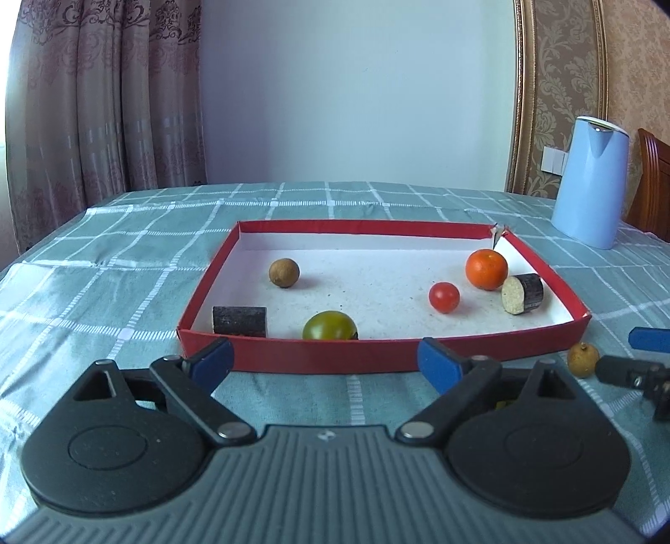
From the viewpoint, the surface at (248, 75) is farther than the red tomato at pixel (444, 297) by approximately 79.5 centimetres.
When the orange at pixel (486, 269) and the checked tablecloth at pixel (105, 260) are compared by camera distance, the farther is the checked tablecloth.
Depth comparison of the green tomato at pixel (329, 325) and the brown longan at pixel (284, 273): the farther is the brown longan.
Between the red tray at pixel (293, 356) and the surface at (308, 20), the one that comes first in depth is the red tray at pixel (293, 356).
